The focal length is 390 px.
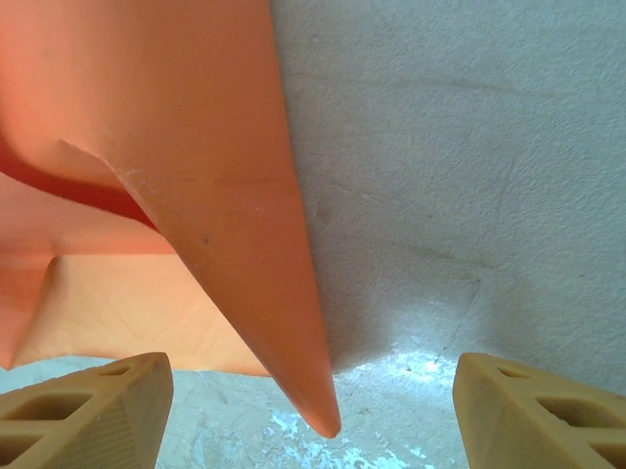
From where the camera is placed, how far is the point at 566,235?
0.298ft

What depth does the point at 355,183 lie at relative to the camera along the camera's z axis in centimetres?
11.3

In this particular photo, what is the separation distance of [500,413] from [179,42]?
115 millimetres

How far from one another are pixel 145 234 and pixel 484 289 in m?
0.117

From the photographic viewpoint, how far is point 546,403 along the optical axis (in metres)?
0.071

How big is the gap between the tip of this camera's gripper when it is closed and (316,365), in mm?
23

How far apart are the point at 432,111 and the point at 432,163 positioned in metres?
0.013

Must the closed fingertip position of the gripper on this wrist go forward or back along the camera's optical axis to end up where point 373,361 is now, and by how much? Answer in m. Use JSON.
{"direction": "forward", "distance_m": 0.025}

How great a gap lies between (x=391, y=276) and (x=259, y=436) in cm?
8.5

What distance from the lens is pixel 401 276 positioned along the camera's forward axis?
111mm

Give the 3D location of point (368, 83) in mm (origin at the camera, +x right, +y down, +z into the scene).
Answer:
(16, -41, 107)

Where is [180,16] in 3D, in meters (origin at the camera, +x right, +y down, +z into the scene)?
(-0.035, -0.058, 0.103)

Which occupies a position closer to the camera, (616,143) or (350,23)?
(616,143)

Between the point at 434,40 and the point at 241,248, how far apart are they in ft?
0.241

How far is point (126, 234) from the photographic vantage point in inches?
5.77

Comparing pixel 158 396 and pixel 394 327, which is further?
pixel 394 327

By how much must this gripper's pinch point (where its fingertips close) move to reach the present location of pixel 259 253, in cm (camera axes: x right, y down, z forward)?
(-1.5, -2.8, 1.3)

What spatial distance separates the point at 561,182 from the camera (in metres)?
0.089

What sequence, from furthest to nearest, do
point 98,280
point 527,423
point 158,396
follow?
point 98,280 → point 158,396 → point 527,423

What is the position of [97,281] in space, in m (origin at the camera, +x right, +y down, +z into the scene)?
(-0.097, 0.023, 0.175)

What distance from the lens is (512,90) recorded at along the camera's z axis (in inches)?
3.59

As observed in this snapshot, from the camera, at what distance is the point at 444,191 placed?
0.334 ft

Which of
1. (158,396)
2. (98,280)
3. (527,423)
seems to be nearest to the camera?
(527,423)

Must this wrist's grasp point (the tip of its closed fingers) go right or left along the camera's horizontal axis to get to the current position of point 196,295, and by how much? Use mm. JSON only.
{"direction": "left", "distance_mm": 45}

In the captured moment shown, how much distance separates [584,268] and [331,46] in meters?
0.087

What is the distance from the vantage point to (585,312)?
9.1 cm

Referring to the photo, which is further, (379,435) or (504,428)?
(379,435)
